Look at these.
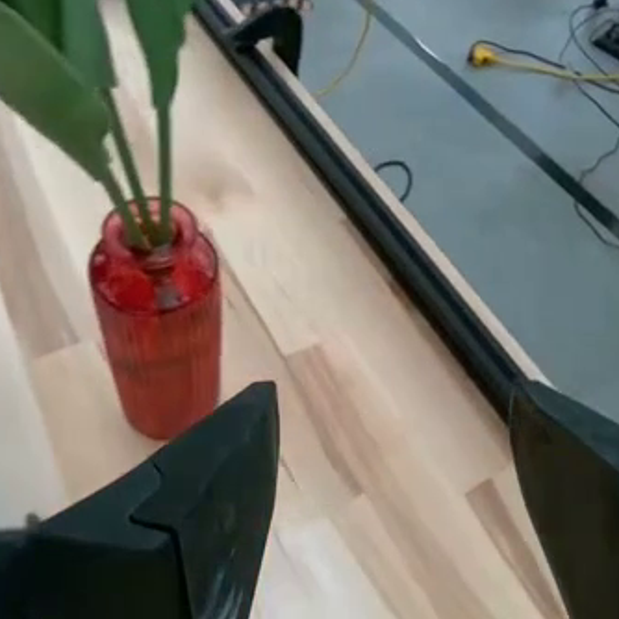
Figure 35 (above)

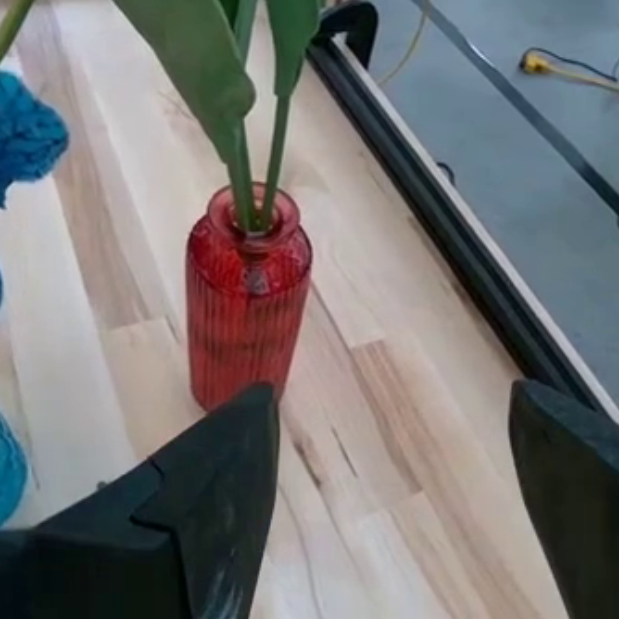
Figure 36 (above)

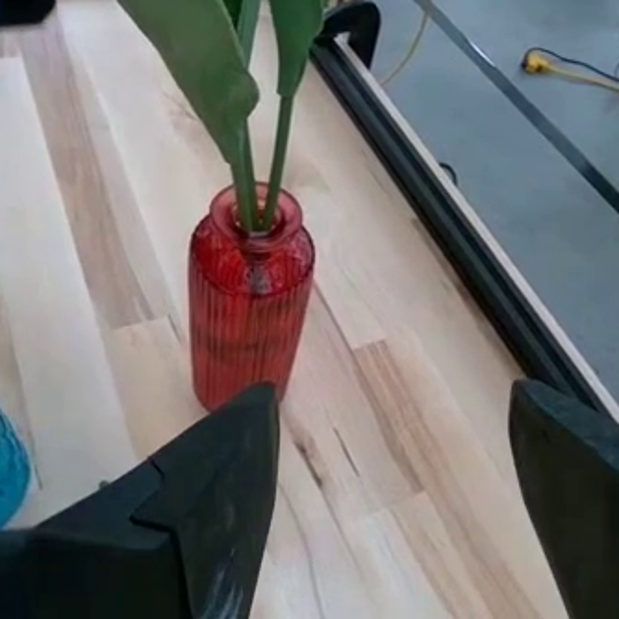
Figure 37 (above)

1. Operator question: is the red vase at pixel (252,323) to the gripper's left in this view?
yes
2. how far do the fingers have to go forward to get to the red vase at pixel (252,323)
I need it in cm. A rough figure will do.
Approximately 13cm.
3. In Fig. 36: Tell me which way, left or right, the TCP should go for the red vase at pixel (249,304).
Left, judging by the image.
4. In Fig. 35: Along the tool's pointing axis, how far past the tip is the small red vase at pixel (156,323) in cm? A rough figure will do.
Roughly 12cm ahead of the tips.
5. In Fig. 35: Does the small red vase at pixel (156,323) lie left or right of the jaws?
That's left.
